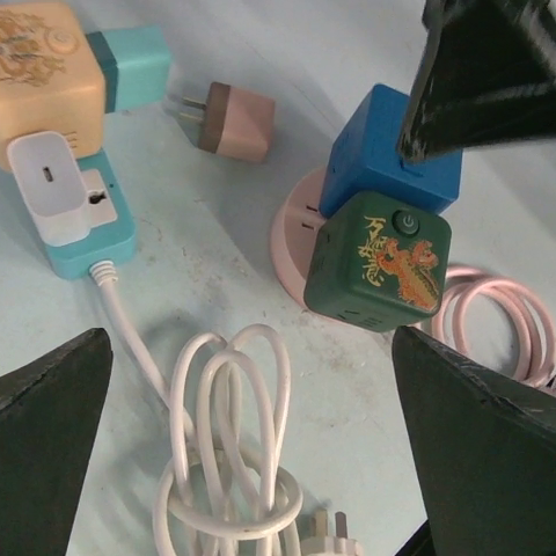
Input: Swiping on a touchscreen showing this image from the blue cube socket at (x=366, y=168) straight over to the white plug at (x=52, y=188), would the swipe go right or left?
A) left
B) right
Output: A
Input: If a text caption were centered exactly between the blue cube socket and the white plug, on which side of the caption would the blue cube socket be: right or left?
A) right
B) left
Output: A
